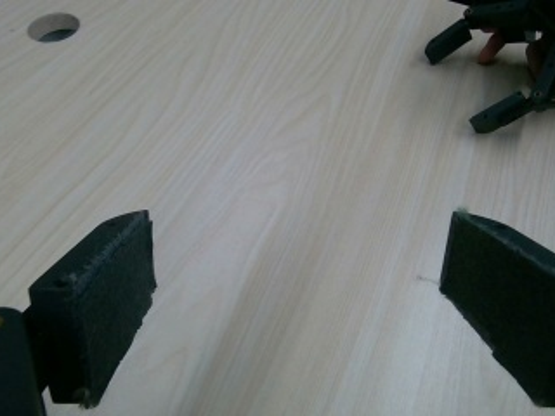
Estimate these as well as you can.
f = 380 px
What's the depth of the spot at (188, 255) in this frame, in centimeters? 24.8 cm, roughly.
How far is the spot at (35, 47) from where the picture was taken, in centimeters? Estimated at 35.0 cm.
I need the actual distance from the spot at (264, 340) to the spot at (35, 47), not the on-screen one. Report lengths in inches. About 13.6 in, straight-line.
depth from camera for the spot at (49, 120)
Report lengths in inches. Roughly 11.9 in from the viewpoint.
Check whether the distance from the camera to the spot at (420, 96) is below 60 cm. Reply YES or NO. YES
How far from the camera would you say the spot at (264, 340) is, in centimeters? Depth: 22.4 cm.
